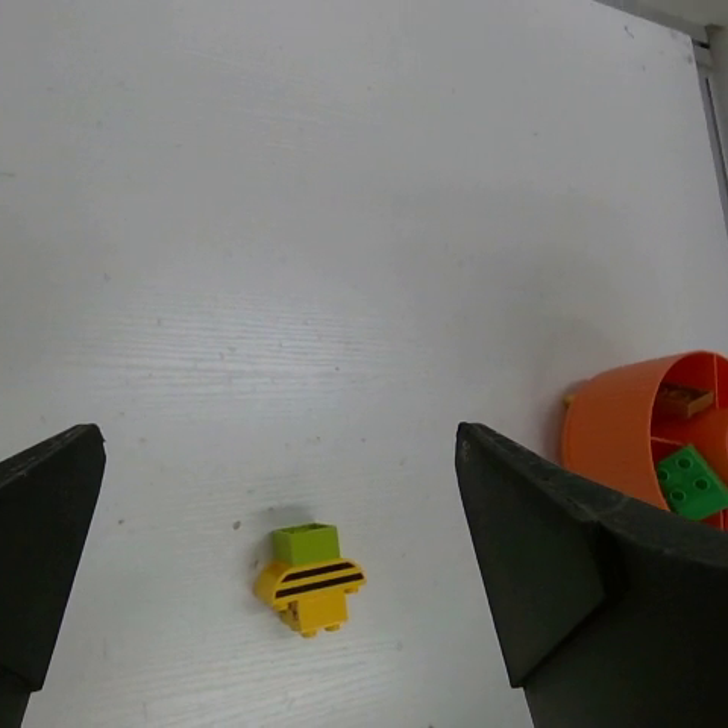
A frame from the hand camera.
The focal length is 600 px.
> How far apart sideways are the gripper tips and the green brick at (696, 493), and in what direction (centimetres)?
Right by 26.9 cm.
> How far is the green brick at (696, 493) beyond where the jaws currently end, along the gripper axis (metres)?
0.100 m.
